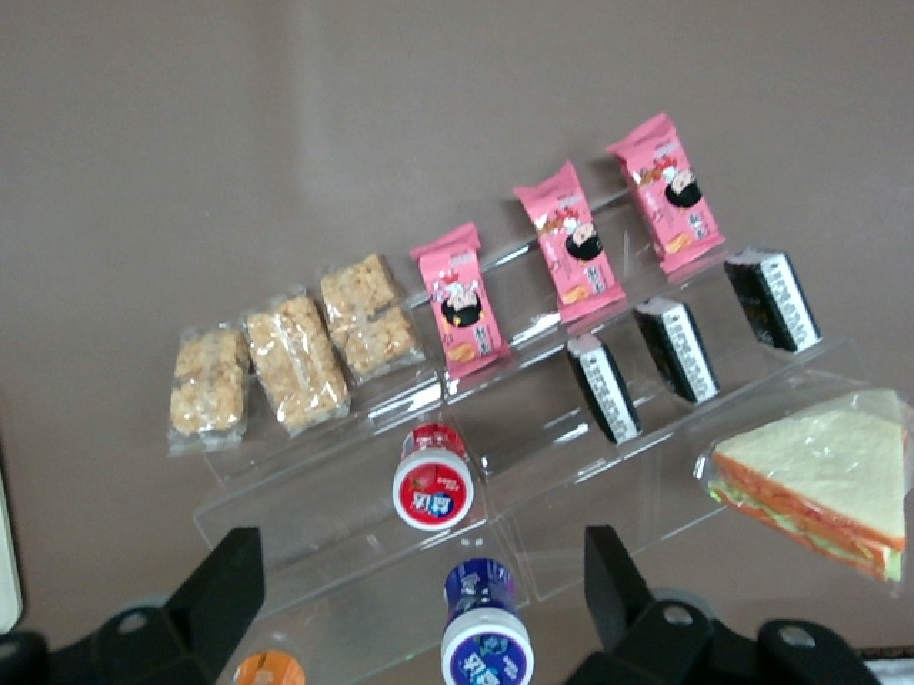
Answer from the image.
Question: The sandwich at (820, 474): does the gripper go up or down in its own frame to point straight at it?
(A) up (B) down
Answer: B

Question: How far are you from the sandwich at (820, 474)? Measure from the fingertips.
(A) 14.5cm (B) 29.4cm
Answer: B

